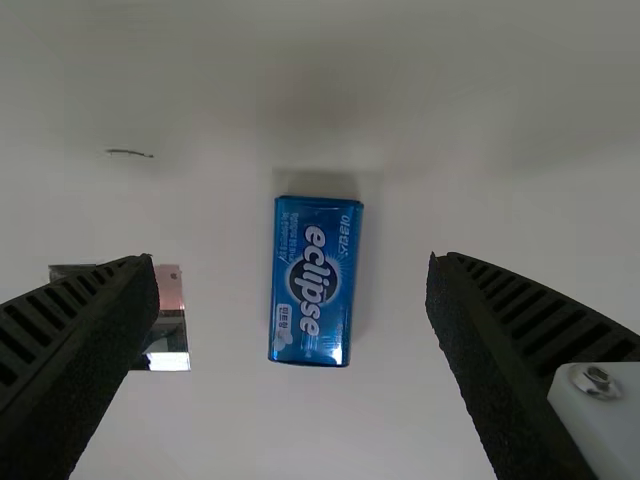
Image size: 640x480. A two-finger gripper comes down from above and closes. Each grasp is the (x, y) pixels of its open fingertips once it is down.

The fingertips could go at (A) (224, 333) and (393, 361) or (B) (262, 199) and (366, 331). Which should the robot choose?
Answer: A

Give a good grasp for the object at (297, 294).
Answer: [[253, 270], [377, 281]]

